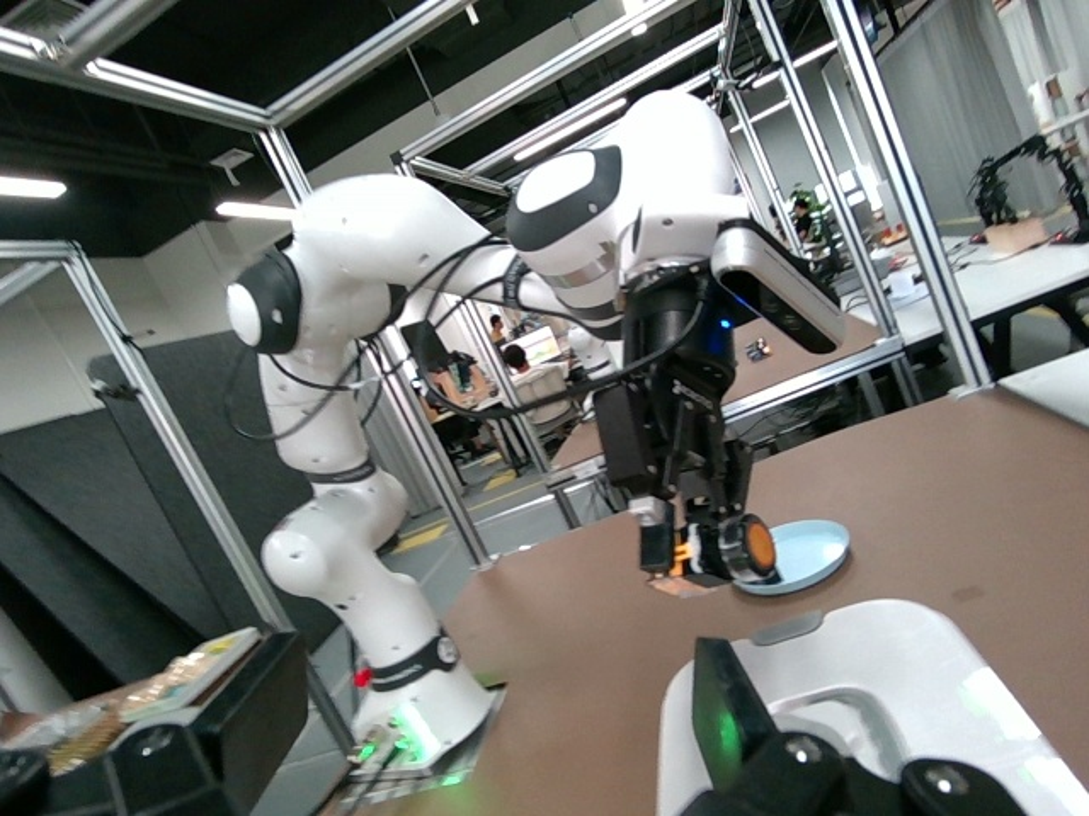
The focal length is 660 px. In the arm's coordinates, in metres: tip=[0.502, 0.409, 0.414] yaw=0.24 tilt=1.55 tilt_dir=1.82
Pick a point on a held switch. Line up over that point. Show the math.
Held switch: at (732, 548)
Going straight down, the gripper lands: below the picture
Offset right in the picture ≈ 0.095 m
Offset up in the picture ≈ 0.300 m
Picture right, in the arm's axes = (cos(yaw), sin(yaw)) = (cos(0.24), sin(0.24)) = (0.971, 0.238)
Picture up, in the arm's axes = (-sin(yaw), cos(yaw)) = (-0.238, 0.971)
Move = offset right × picture right + offset up × picture up = 0.095 × (0.971, 0.238) + 0.300 × (-0.238, 0.971) = (0.021, 0.314) m
Target = tip + move = (0.502, 0.409) + (0.021, 0.314) = (0.523, 0.723) m
Distance to move = √(0.021² + 0.314²) = 0.315 m
Lined up before the move (within 0.02 m)? 0.315 ≥ 0.02, so no
